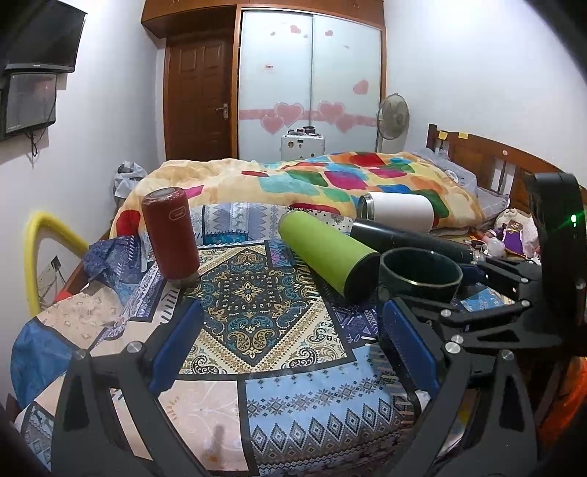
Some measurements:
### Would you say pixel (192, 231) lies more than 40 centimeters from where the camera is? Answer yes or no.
No

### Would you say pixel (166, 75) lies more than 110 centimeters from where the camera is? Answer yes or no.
Yes

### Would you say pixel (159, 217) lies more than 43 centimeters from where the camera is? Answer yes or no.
No

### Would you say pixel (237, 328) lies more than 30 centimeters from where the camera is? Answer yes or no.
No

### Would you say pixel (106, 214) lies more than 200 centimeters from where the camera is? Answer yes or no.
No

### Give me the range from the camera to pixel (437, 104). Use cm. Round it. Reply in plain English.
127 centimeters.

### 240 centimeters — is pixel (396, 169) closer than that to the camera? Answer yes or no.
Yes

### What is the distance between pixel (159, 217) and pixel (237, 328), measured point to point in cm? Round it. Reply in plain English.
About 15 centimeters apart.

